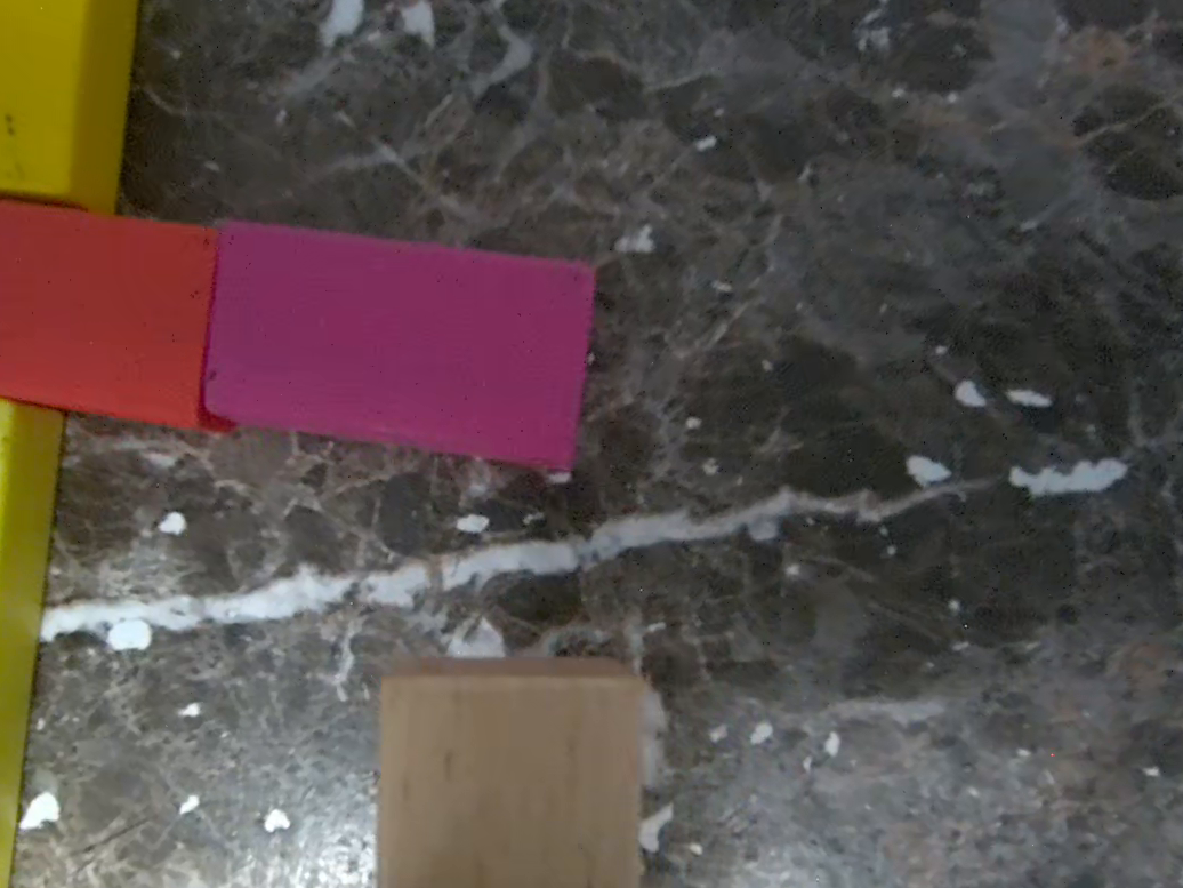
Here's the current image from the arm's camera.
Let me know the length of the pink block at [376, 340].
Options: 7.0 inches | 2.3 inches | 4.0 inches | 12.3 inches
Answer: 2.3 inches
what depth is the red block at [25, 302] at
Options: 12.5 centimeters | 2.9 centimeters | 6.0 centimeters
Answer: 12.5 centimeters
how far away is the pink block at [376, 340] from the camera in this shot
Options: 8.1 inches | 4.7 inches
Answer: 4.7 inches
